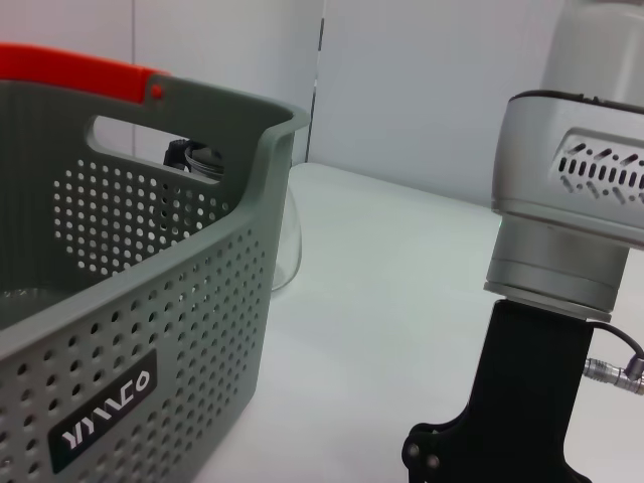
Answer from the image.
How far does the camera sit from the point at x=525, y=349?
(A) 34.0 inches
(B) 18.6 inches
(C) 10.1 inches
(C) 10.1 inches
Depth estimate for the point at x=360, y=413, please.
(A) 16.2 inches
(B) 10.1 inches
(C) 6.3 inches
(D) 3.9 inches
(A) 16.2 inches
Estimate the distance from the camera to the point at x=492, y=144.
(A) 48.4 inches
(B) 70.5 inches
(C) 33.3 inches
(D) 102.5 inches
(C) 33.3 inches
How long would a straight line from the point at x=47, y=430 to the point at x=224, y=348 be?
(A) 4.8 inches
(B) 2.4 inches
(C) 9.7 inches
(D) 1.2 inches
(A) 4.8 inches
